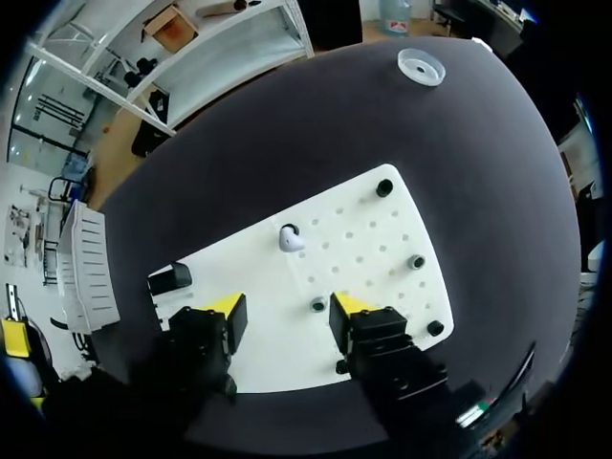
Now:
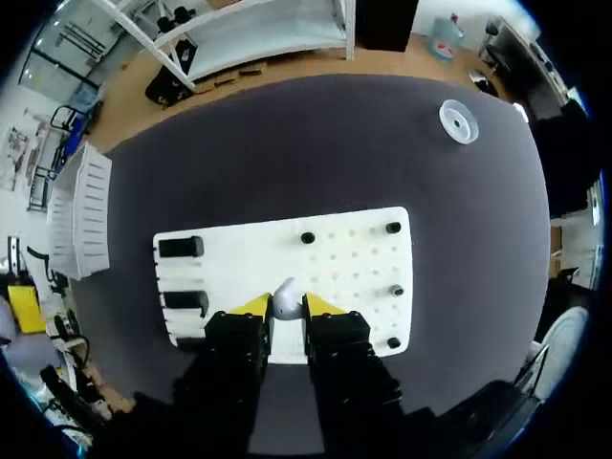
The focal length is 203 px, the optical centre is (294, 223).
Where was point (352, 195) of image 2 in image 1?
[328, 171]
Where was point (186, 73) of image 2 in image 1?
[165, 121]
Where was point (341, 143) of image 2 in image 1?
[302, 125]
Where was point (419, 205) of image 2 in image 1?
[405, 157]
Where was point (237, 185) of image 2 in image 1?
[210, 200]
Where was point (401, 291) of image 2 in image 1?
[421, 260]
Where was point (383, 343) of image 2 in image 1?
[424, 332]
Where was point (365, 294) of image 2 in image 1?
[379, 278]
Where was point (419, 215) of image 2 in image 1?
[409, 168]
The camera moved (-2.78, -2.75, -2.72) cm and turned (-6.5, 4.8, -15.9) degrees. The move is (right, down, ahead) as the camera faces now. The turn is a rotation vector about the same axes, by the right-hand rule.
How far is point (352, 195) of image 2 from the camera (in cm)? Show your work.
Match in image 1: (328, 171)
Lens distortion: small
Corrected for the turn = (328, 171) rotated by (6.5, -4.8, 15.9) degrees = (328, 156)
Shift in y = 156 - 195 = -39 px
Pixels from centre = 156 - 223 = -67 px
Depth = (focal length * move down - pixels from centre * move ahead) / shift = (203 * (-2.75) - (-67) * (-2.72)) / (-39) = (-558.25 - 182.24) / (-39) = -740.49 / (-39) = 19.0 cm
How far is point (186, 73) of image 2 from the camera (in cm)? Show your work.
Match in image 1: (165, 121)
Lens distortion: too large to triangulate
Depth by eye ~ 101.5 cm
